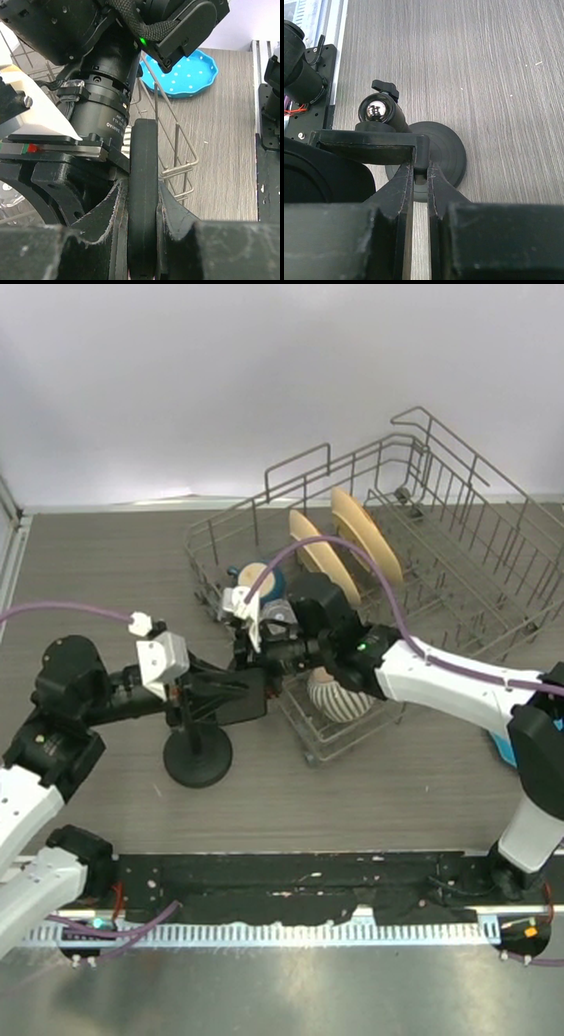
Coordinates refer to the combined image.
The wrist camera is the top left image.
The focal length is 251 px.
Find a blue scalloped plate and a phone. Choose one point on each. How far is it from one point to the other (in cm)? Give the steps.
Blue scalloped plate: at (187, 73), depth: about 63.1 cm
Phone: at (145, 172), depth: about 10.8 cm
Gap across the image: about 23.6 cm
Depth gap = 63.1 - 10.8 = 52.3 cm
Straight-line distance = sqrt(gap across the image^2 + depth gap^2) = sqrt(23.6^2 + 52.3^2) = 57.4 cm
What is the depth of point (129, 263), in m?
0.095
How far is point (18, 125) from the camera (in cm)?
11.9
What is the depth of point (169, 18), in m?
0.184
